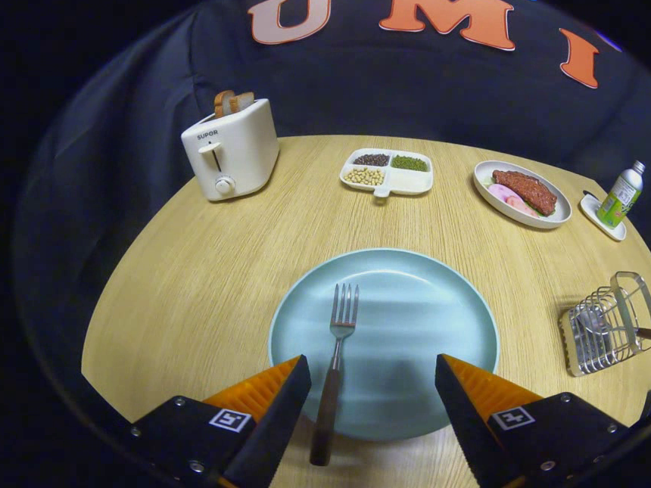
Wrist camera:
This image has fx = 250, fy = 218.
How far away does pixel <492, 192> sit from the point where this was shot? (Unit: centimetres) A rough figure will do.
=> 33 centimetres
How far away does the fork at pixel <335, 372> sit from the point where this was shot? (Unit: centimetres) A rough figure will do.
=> 17 centimetres
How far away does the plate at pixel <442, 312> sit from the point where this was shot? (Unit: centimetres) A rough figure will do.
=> 22 centimetres
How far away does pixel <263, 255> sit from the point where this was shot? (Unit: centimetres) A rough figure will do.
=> 32 centimetres
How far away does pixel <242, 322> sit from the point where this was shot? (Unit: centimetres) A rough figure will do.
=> 25 centimetres
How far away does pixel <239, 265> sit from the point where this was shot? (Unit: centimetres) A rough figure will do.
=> 31 centimetres
